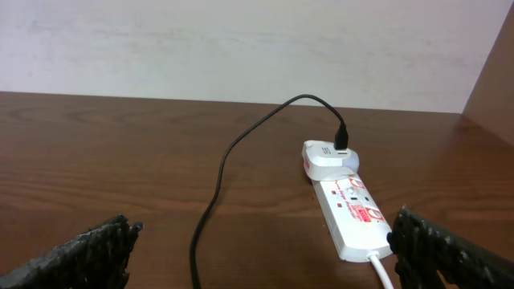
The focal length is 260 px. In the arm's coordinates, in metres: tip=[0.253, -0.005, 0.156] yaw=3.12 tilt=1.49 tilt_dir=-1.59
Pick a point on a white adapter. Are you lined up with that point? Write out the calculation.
White adapter: pixel (329, 159)
Going straight down, the gripper lands: below the image
Offset right in the image ≈ 0.100 m
Offset up in the image ≈ 0.221 m
Image right, in the arm's axes = (cos(yaw), sin(yaw)) = (cos(3.12), sin(3.12)) = (-1.000, 0.022)
Image up, in the arm's axes = (-sin(yaw), cos(yaw)) = (-0.022, -1.000)
Move = offset right × image right + offset up × image up = 0.100 × (-1.000, 0.022) + 0.221 × (-0.022, -1.000) = (-0.105, -0.219) m
New position = tip + move = (0.253, -0.005) + (-0.105, -0.219) = (0.148, -0.224) m
Distance to move = √((-0.105)² + (-0.219)²) = 0.243 m
Lined up (within 0.02 m)? 0.243 ≥ 0.02, so no
